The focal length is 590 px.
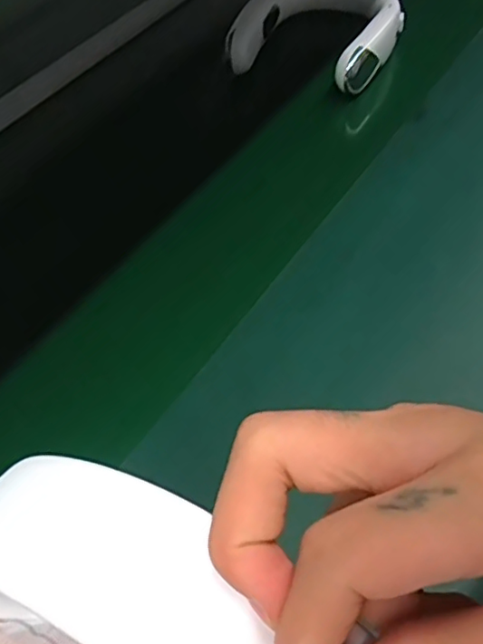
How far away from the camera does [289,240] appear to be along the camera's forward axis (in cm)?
78.2

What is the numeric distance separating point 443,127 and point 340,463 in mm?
569

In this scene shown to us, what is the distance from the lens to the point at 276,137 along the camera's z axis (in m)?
0.737

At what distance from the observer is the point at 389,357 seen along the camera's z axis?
1.528 feet

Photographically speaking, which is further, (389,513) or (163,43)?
(163,43)

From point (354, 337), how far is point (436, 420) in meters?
0.327

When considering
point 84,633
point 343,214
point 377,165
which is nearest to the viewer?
point 84,633

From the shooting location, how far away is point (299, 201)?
2.483ft

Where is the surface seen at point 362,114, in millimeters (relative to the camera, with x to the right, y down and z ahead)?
(148, -255, 709)

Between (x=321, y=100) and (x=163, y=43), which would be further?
(x=163, y=43)

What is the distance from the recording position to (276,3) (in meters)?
0.749

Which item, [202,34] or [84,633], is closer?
[84,633]

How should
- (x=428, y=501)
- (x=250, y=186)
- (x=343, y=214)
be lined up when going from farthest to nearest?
(x=250, y=186)
(x=343, y=214)
(x=428, y=501)

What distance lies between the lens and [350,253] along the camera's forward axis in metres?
0.502

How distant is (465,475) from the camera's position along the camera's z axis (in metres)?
0.125

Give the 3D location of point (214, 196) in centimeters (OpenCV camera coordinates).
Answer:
(-3.7, -17.3, 80.5)

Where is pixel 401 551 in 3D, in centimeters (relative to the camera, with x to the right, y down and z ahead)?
(3.4, 4.8, 12.3)

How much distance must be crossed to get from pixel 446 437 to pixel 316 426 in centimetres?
3.1

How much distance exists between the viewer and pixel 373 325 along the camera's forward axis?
18.62 inches

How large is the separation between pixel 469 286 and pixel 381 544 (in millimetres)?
399

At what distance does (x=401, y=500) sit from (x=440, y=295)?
0.380 metres

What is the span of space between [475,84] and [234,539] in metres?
0.671

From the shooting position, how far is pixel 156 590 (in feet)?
0.498
